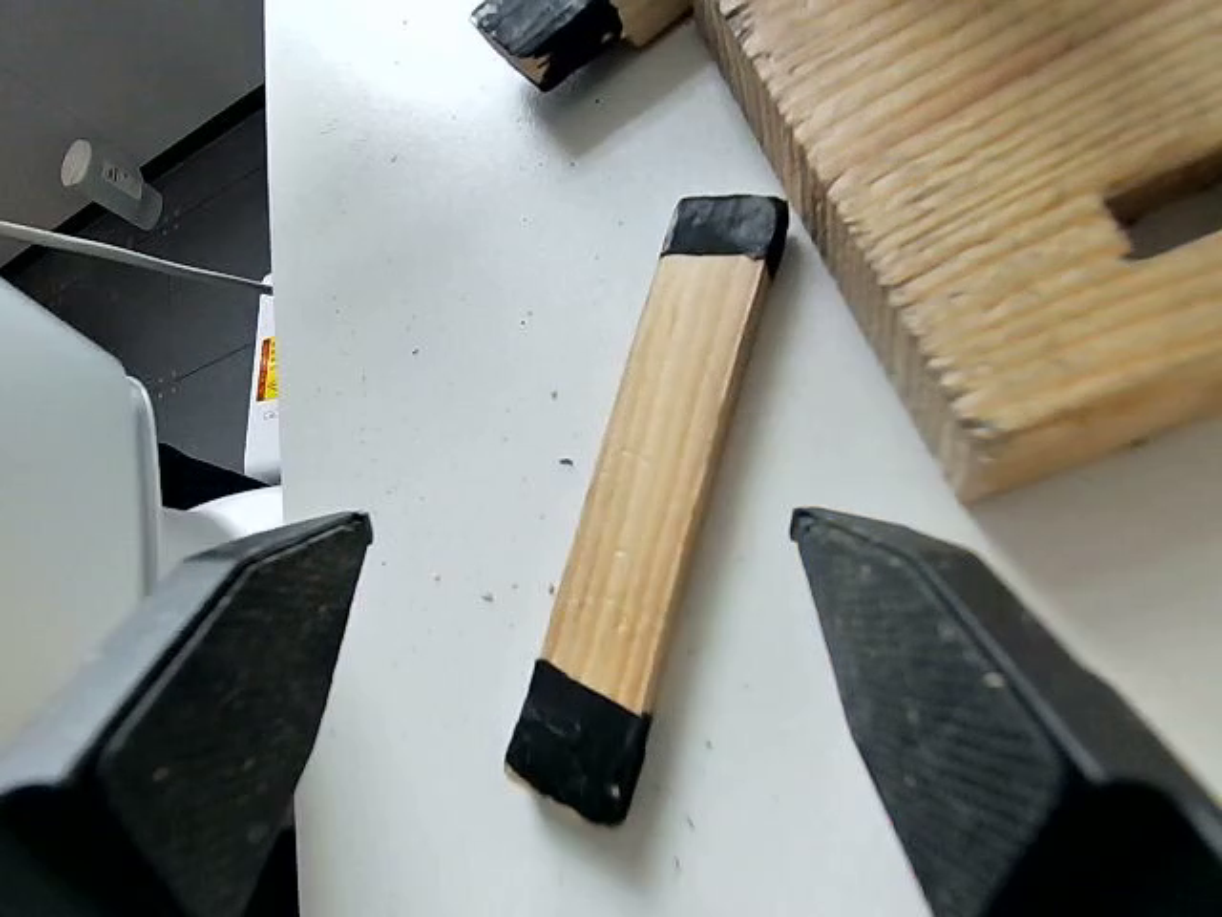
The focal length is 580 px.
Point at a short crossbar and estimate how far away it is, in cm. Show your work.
Pixel: (659, 478)
Endpoints: (562, 803), (728, 195)
Span in the image = sqrt((728 - 562)^2 + (803 - 195)^2) = 630 px
Actual span: about 14.0 cm
Depth = focal length * actual span / span in the image = 580 * 14.0 / 630 = 12.9 cm
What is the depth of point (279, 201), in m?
0.212
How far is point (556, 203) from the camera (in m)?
0.163
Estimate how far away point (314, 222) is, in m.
0.202
